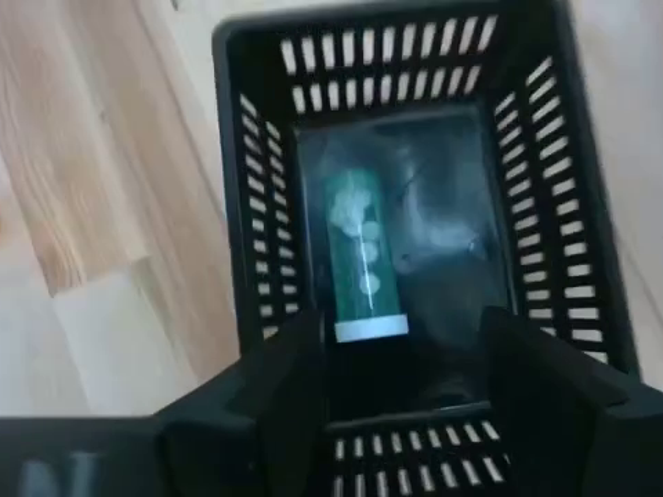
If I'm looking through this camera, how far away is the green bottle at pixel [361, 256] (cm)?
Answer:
16.8cm
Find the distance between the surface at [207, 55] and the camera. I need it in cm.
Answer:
19.9cm
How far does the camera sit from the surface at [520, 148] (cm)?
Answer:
16.6cm
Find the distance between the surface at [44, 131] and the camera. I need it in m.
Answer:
0.200m
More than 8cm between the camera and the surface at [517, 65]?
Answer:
yes
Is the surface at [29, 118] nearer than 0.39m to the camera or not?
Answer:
yes
